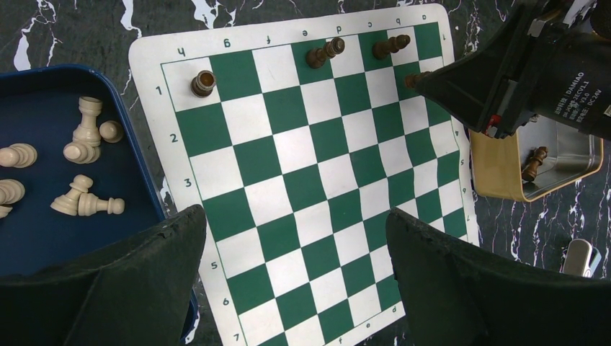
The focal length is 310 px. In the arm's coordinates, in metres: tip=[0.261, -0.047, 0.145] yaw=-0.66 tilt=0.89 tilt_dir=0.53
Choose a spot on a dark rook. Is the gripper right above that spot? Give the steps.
Dark rook: at (203, 82)
Where the gripper would land: (231, 186)
Gap right in the picture ≈ -0.027 m
Gap up in the picture ≈ 0.079 m
Picture right, in the arm's axes = (cos(yaw), sin(yaw)) = (cos(-0.66), sin(-0.66)) = (0.790, -0.613)
Picture up, in the arm's axes = (-sin(yaw), cos(yaw)) = (0.613, 0.790)
Move = gap right · picture right + gap up · picture up = -0.027 · (0.790, -0.613) + 0.079 · (0.613, 0.790) = (0.027, 0.079) m
New position = tip + move = (0.261, -0.047) + (0.027, 0.079) = (0.288, 0.032) m
Length of the move = √(0.027² + 0.079²) = 0.083 m
Lined up (within 0.02 m)? 0.083 ≥ 0.02, so no
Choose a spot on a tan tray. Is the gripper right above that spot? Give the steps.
Tan tray: at (498, 174)
Where the gripper would land: (231, 186)
Gap right in the picture ≈ 0.302 m
Gap up in the picture ≈ 0.007 m
Picture right, in the arm's axes = (cos(yaw), sin(yaw)) = (cos(-0.66), sin(-0.66)) = (0.790, -0.613)
Picture up, in the arm's axes = (-sin(yaw), cos(yaw)) = (0.613, 0.790)
Move = gap right · picture right + gap up · picture up = 0.302 · (0.790, -0.613) + 0.007 · (0.613, 0.790) = (0.243, -0.180) m
New position = tip + move = (0.261, -0.047) + (0.243, -0.180) = (0.504, -0.227) m
Length of the move = √(0.243² + (-0.180)²) = 0.302 m
Lined up (within 0.02 m)? 0.302 ≥ 0.02, so no
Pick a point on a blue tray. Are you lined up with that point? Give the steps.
Blue tray: at (44, 101)
Where the gripper would land: (231, 186)
Gap right in the picture ≈ -0.127 m
Gap up in the picture ≈ 0.063 m
Picture right, in the arm's axes = (cos(yaw), sin(yaw)) = (cos(-0.66), sin(-0.66)) = (0.790, -0.613)
Picture up, in the arm's axes = (-sin(yaw), cos(yaw)) = (0.613, 0.790)
Move = gap right · picture right + gap up · picture up = -0.127 · (0.790, -0.613) + 0.063 · (0.613, 0.790) = (-0.062, 0.128) m
New position = tip + move = (0.261, -0.047) + (-0.062, 0.128) = (0.199, 0.081) m
Length of the move = √((-0.062)² + 0.128²) = 0.142 m
Lined up (within 0.02 m)? 0.142 ≥ 0.02, so no
